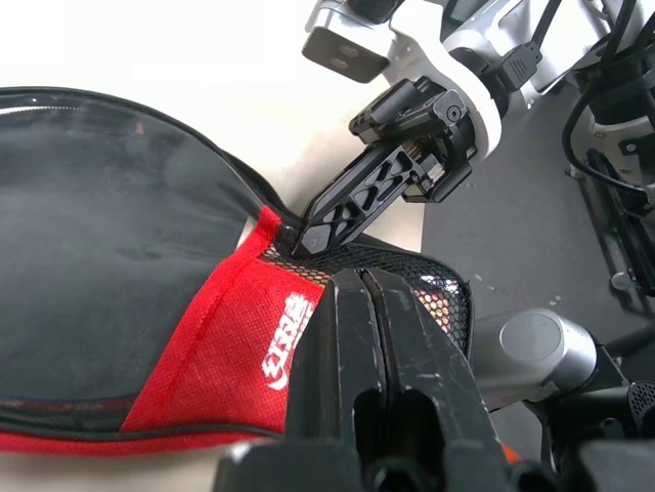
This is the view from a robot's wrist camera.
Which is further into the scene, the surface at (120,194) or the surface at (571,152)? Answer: surface at (571,152)
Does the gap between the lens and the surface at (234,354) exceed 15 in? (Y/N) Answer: N.
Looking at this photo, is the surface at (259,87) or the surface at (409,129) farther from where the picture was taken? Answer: surface at (259,87)
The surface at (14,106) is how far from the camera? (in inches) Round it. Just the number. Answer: 8
